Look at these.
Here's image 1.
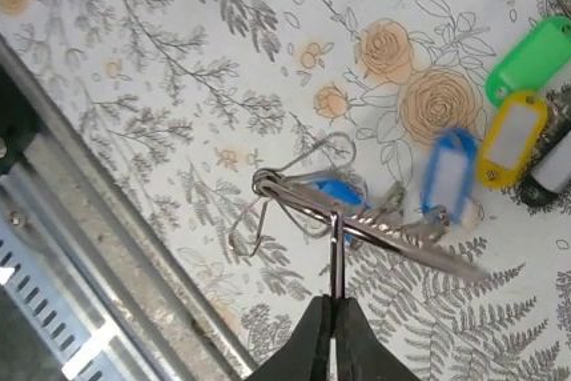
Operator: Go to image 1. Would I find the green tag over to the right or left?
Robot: Right
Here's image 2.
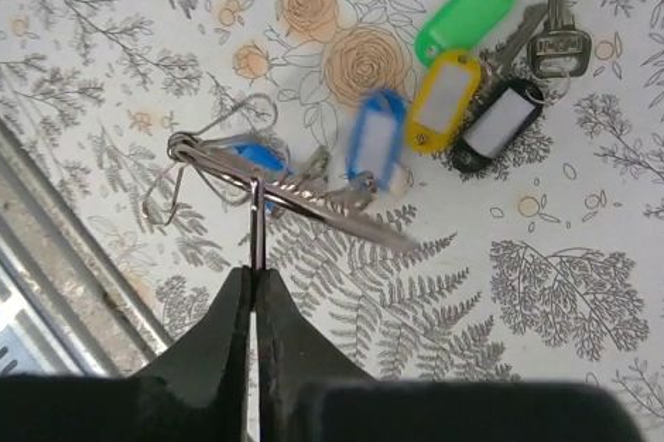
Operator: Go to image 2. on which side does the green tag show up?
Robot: Right
